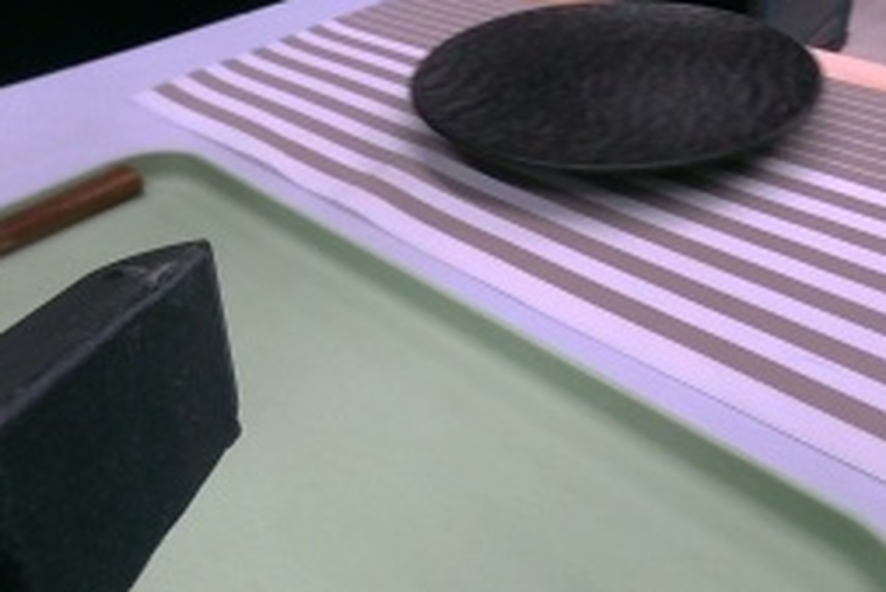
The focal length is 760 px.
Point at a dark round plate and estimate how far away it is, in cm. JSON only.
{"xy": [621, 85], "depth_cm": 41.1}
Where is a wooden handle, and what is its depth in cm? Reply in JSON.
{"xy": [113, 187], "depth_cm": 33.8}
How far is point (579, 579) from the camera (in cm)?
19.1
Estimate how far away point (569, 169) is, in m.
0.316
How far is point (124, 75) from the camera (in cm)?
47.4
